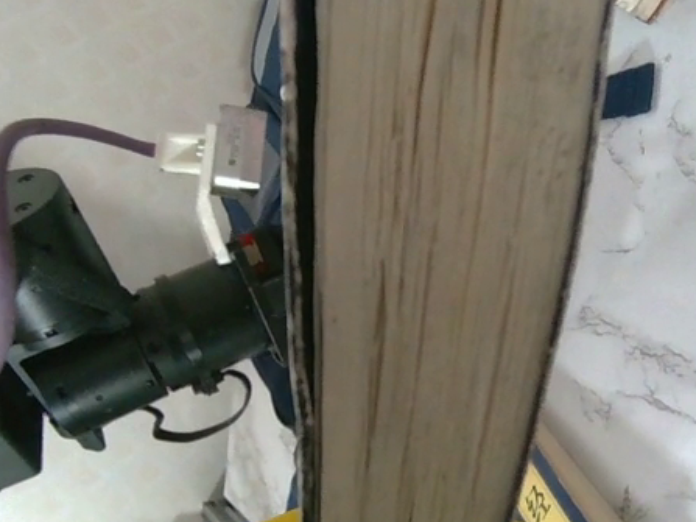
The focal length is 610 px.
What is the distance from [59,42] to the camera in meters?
0.767

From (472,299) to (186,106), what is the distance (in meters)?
0.846

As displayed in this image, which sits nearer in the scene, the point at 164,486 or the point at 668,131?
the point at 668,131

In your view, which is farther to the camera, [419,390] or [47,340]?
[47,340]

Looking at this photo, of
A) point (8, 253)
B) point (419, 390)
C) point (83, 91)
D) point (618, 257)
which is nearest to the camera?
point (419, 390)

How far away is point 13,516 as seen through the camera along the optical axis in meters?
0.728

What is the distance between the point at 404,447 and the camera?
49mm

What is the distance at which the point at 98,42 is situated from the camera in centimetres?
78.8

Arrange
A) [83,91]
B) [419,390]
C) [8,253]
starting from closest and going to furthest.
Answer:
[419,390], [8,253], [83,91]

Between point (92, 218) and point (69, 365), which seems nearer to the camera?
point (69, 365)

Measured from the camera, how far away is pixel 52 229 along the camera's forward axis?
0.256m

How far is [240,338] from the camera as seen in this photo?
0.308 m

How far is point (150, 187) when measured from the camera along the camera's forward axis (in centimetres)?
81.2

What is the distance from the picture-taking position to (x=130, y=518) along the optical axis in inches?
31.21

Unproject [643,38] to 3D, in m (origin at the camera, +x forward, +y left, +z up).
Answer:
(0.300, -0.148, 0.111)

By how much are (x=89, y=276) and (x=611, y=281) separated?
0.245 metres

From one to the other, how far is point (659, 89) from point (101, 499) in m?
0.771

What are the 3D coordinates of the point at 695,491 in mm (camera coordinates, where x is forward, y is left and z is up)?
(246, -149, -99)

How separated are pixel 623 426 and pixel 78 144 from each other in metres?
0.707

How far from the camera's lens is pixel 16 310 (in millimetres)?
257

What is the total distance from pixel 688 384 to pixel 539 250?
0.255 metres

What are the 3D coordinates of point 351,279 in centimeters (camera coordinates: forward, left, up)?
(4.5, 0.0, -0.1)

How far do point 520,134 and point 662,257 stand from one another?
26.7 cm
